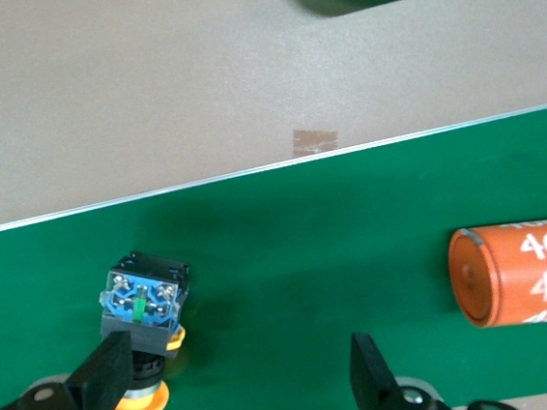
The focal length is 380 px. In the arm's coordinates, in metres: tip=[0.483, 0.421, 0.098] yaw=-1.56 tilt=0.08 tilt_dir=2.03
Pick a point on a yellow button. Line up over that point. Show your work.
Yellow button: at (142, 345)
Where the gripper would land: (252, 310)
Error right in the picture: about -0.045 m
Error up in the picture: about -0.001 m
Picture right, in the arm's axes = (cos(yaw), sin(yaw)) = (cos(-1.56), sin(-1.56)) = (0.011, -1.000)
Picture up, in the arm's axes = (-sin(yaw), cos(yaw)) = (1.000, 0.011)
Move = error right * picture right + error up * picture up = -0.045 * (0.011, -1.000) + (-0.001) * (1.000, 0.011) = (-0.001, 0.045) m
New position = tip + move = (0.483, 0.421) + (-0.001, 0.045) = (0.482, 0.466) m
Length of the move = sqrt((-0.001)^2 + 0.045^2) = 0.045 m
Lined up to begin with (within 0.02 m)? 0.045 >= 0.02, so no
